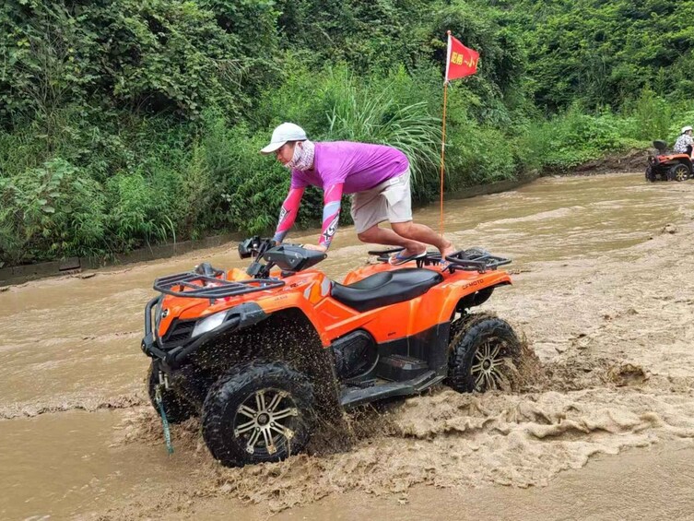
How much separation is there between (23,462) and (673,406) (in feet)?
11.8

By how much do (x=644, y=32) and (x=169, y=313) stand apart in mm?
39504

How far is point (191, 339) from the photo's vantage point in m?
2.91

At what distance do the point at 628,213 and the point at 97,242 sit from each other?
9861mm

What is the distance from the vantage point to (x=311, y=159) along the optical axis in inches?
158

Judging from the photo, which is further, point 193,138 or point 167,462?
point 193,138

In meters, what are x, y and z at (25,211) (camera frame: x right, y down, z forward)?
(-4.94, -0.75, 9.11)

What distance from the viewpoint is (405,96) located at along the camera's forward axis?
14509 mm

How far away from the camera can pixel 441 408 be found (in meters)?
3.64

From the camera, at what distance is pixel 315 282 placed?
10.9ft

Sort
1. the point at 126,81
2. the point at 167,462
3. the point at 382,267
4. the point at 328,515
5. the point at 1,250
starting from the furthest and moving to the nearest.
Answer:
the point at 126,81 → the point at 1,250 → the point at 382,267 → the point at 167,462 → the point at 328,515

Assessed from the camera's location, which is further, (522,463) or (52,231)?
(52,231)

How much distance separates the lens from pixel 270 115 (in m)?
14.7

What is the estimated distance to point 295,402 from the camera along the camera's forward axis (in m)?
3.01

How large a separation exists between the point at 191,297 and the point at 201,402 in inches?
26.9

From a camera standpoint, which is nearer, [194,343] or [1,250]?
[194,343]

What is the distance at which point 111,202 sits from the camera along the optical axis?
1043 cm

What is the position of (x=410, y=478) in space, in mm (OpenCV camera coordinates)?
(298, 1028, 2924)

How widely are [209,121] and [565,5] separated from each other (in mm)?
37902

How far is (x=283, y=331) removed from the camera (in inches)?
129

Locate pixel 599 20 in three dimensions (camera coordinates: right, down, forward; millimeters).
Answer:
(15104, -14388, 37867)

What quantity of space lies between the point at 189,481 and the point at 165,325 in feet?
2.55

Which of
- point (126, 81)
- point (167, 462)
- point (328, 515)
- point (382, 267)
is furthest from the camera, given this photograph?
point (126, 81)
